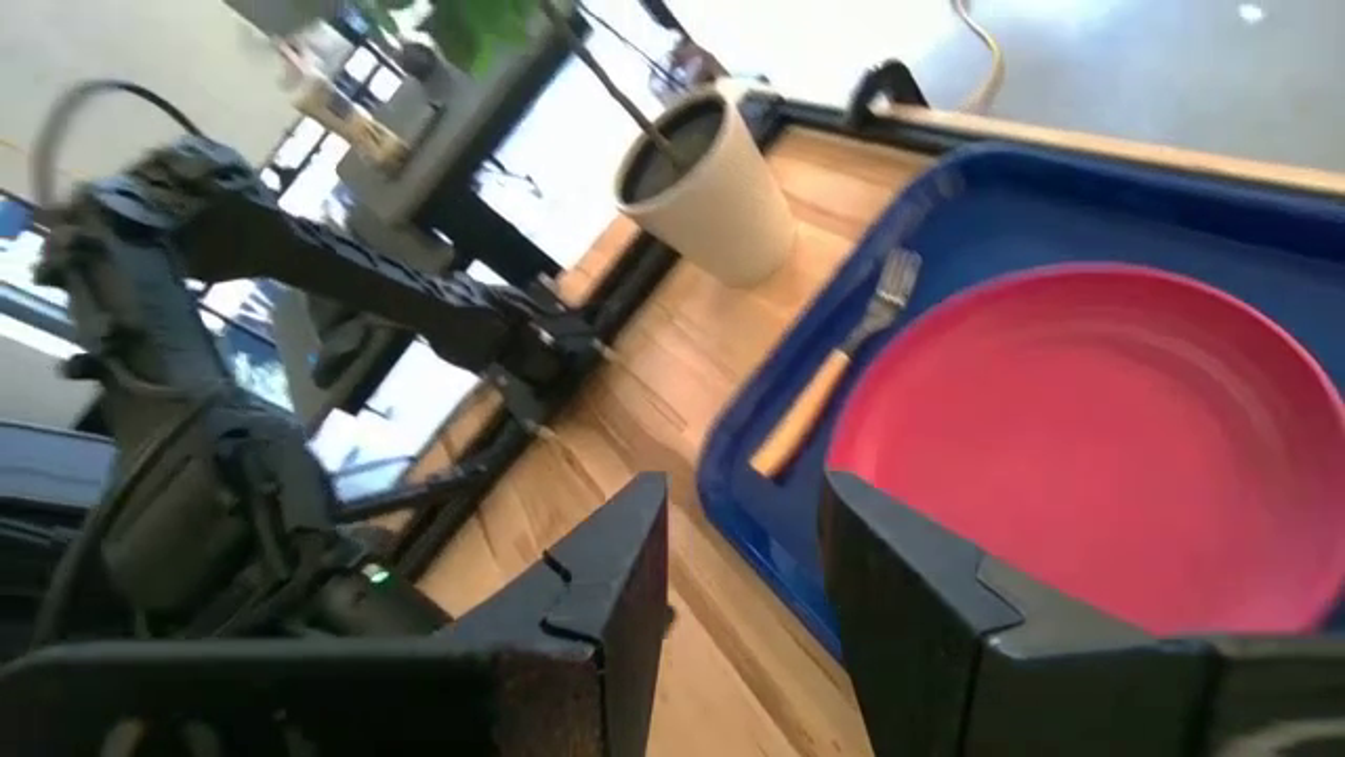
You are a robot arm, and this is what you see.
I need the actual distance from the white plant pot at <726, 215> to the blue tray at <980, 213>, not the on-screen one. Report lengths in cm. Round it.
20
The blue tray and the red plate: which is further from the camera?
blue tray
